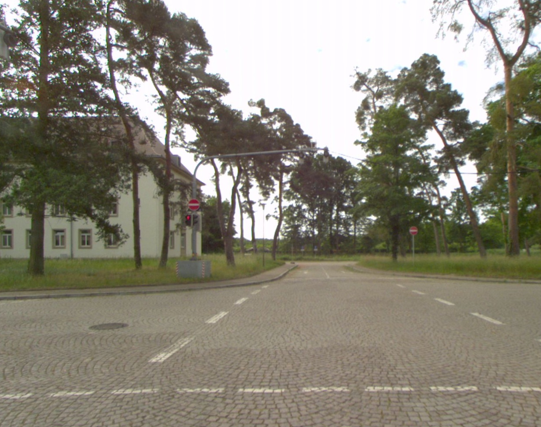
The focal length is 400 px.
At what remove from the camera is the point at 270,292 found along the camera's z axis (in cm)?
1551

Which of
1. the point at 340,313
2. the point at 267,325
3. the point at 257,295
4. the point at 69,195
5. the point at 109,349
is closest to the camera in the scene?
the point at 109,349

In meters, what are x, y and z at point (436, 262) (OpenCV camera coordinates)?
(11.84, 3.44, 26.48)

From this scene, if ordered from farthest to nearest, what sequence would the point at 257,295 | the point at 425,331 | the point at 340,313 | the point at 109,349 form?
the point at 257,295 → the point at 340,313 → the point at 425,331 → the point at 109,349

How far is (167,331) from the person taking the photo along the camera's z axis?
27.4ft

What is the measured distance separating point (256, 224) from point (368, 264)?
2119 centimetres

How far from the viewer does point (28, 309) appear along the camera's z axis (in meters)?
12.4

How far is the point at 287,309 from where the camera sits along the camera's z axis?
10946mm

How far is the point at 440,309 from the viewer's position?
10.6 m

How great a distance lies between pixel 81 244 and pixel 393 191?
35.1 metres

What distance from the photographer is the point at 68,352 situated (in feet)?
22.8

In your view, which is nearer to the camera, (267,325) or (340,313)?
(267,325)

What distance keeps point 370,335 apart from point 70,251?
45.4 m

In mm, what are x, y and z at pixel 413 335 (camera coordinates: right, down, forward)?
(2887, 2417, 7394)

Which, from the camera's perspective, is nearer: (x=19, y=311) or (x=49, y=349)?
(x=49, y=349)

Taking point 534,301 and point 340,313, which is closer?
point 340,313

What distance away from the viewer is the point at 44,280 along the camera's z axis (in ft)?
59.5

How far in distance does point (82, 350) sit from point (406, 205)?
26.7 m

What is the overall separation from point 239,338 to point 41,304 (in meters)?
9.22

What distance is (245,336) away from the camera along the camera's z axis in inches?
301

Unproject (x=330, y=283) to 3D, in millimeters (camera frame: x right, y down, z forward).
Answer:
(3243, 3654, 20009)

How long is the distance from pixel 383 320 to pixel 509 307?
4.77m

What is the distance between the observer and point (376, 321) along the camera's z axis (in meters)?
8.90
